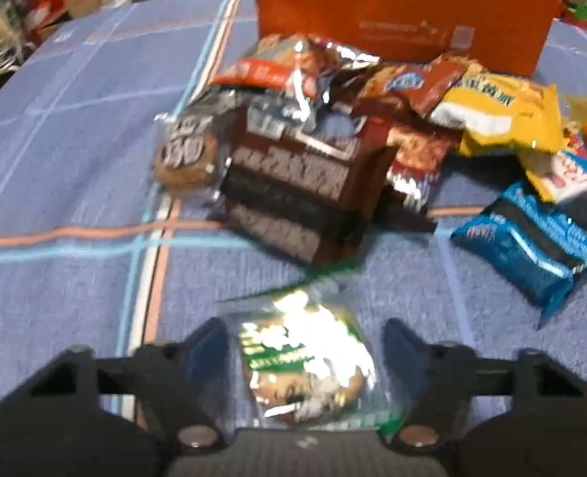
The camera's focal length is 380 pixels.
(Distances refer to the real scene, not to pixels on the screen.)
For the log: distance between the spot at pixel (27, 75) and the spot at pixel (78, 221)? approximately 31.5 cm
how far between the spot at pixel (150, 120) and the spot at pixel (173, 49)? approximately 13.2 cm
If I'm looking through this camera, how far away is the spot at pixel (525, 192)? approximately 18.9 cm
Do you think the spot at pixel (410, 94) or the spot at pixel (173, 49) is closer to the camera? the spot at pixel (410, 94)
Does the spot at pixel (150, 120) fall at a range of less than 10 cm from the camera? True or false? false
